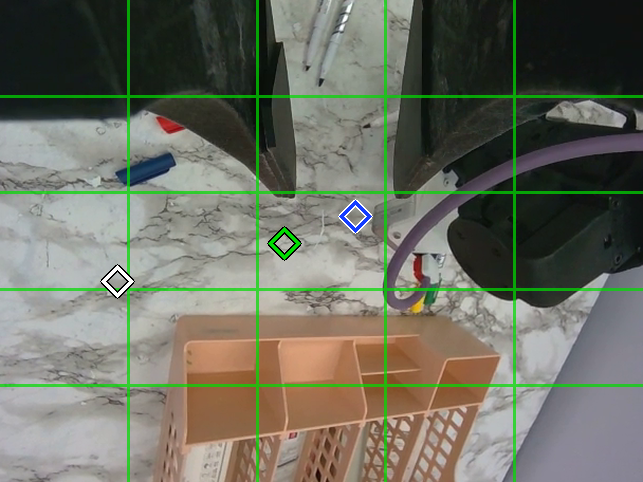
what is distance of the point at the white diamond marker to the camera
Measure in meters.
0.33 m

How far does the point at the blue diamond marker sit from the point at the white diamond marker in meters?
0.22 m

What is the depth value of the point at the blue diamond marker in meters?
0.41 m

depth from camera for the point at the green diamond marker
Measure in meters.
0.39 m

